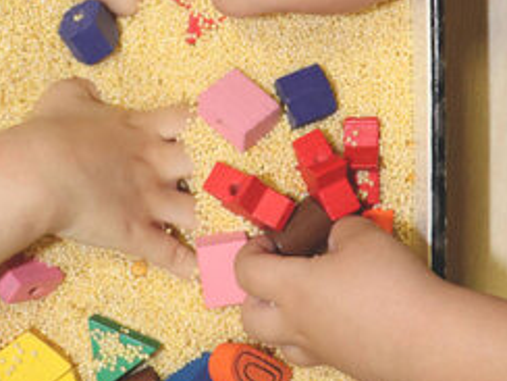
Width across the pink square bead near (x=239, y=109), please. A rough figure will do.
Roughly 3 cm.
